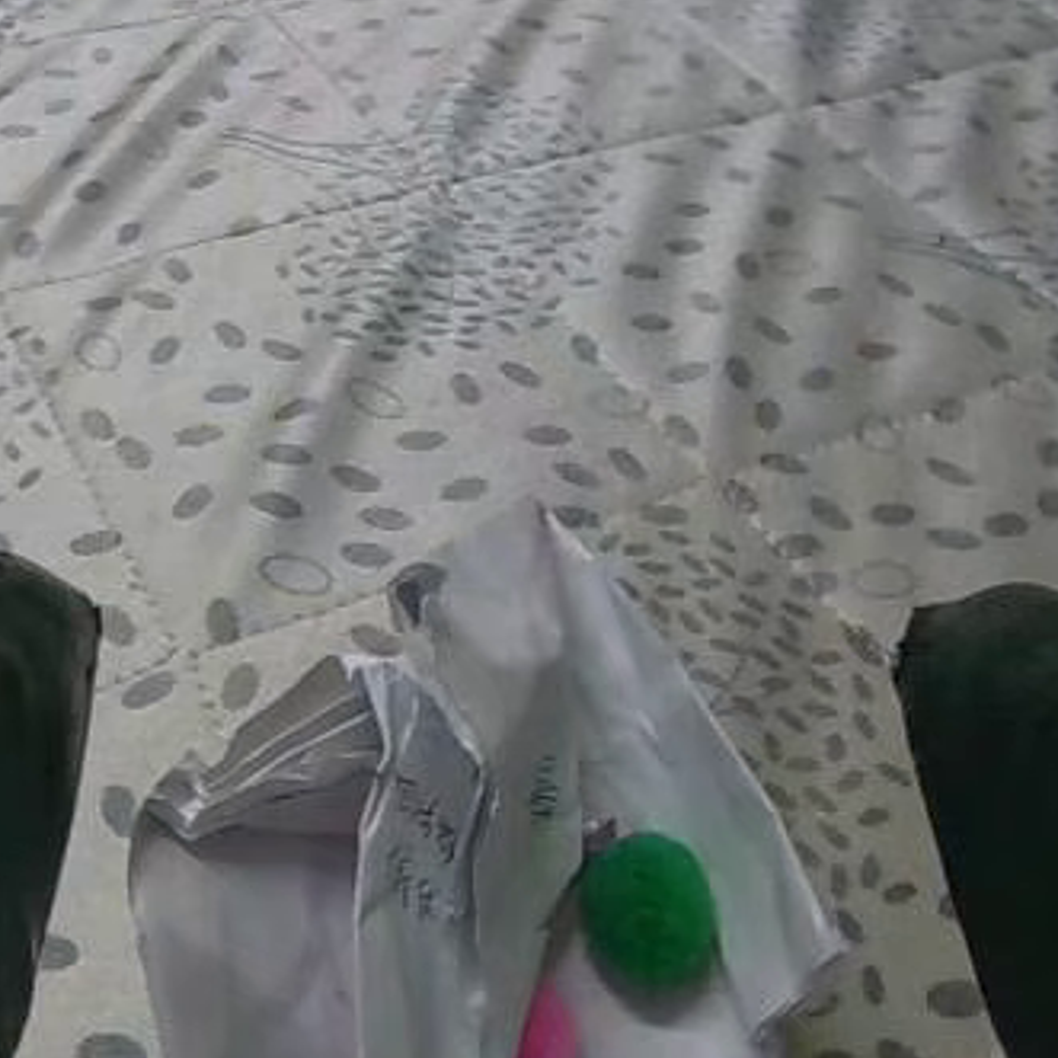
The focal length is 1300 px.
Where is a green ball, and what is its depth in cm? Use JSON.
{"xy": [647, 902], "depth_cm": 16.8}
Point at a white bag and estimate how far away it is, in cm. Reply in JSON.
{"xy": [314, 973], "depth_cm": 16.0}
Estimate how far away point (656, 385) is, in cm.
25.3
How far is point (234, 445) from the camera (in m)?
0.24
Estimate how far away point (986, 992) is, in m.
0.09
